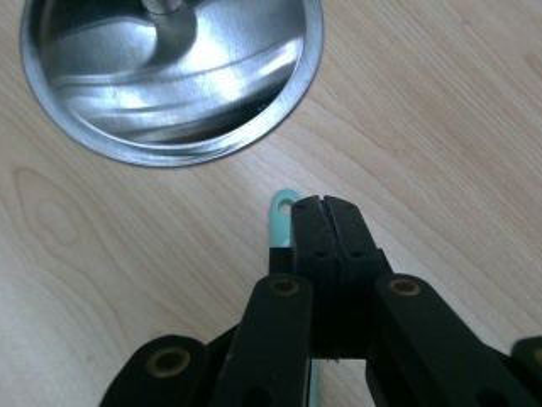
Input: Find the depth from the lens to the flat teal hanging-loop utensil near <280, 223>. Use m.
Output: Maybe 0.166 m.
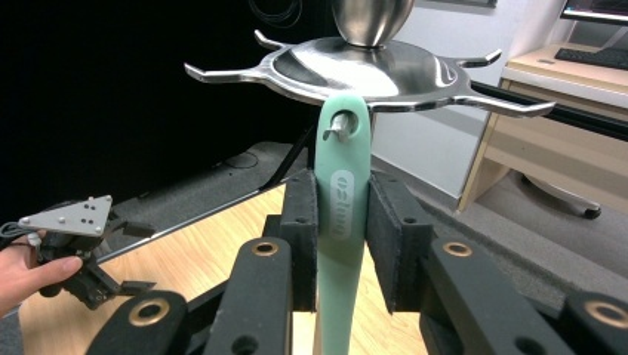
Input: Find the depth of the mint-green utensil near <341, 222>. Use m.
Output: Maybe 0.105 m.
